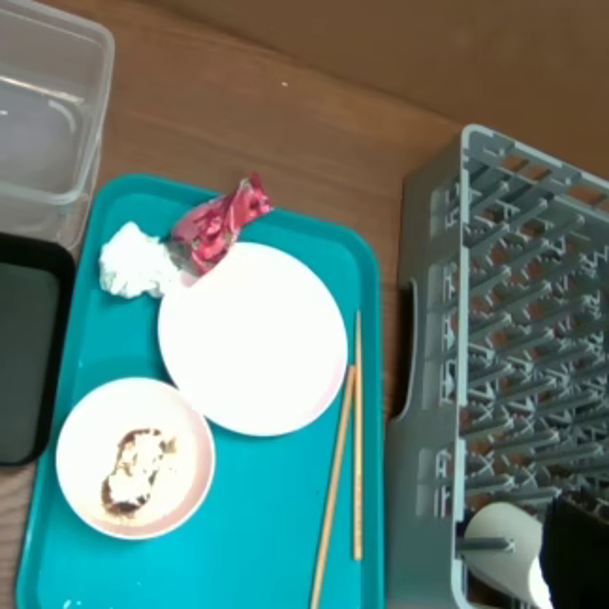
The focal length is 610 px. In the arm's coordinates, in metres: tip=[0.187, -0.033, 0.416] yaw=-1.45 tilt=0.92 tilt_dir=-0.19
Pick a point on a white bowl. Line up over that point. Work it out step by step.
White bowl: pixel (132, 403)
Going straight down, the gripper lands at: (40, 547)
Gap right in the picture ≈ 0.054 m
Gap up in the picture ≈ 0.108 m
Picture right, in the arm's axes = (cos(yaw), sin(yaw)) = (cos(-1.45), sin(-1.45)) = (0.121, -0.993)
Picture up, in the arm's axes = (-sin(yaw), cos(yaw)) = (0.993, 0.121)
Move = gap right * picture right + gap up * picture up = 0.054 * (0.121, -0.993) + 0.108 * (0.993, 0.121) = (0.114, -0.041) m
New position = tip + move = (0.187, -0.033) + (0.114, -0.041) = (0.301, -0.074) m
Length of the move = sqrt(0.114^2 + (-0.041)^2) = 0.121 m
Lined up to begin with (within 0.02 m)? 0.121 >= 0.02, so no
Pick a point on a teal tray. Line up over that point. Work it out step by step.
Teal tray: pixel (211, 579)
Going straight down, the gripper lands at: (40, 547)
Gap right in the picture ≈ 0.136 m
Gap up in the picture ≈ -0.023 m
Picture right, in the arm's axes = (cos(yaw), sin(yaw)) = (cos(-1.45), sin(-1.45)) = (0.121, -0.993)
Picture up, in the arm's axes = (-sin(yaw), cos(yaw)) = (0.993, 0.121)
Move = gap right * picture right + gap up * picture up = 0.136 * (0.121, -0.993) + (-0.023) * (0.993, 0.121) = (-0.006, -0.138) m
New position = tip + move = (0.187, -0.033) + (-0.006, -0.138) = (0.181, -0.171) m
Length of the move = sqrt((-0.006)^2 + (-0.138)^2) = 0.138 m
Lined up to begin with (within 0.02 m)? 0.138 >= 0.02, so no
